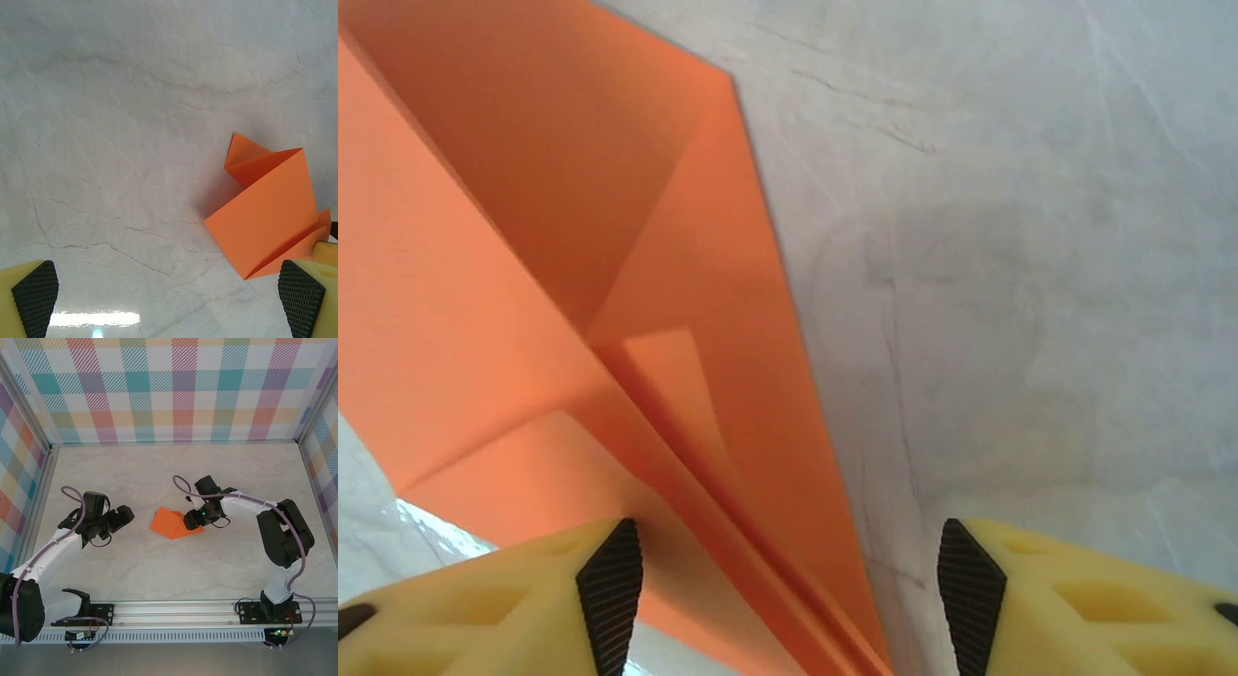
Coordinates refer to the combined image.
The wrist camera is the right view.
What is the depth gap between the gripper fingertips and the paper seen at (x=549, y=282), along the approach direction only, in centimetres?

4.1 centimetres forward.

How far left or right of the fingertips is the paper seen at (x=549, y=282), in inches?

Close to 2.0 inches to the left.

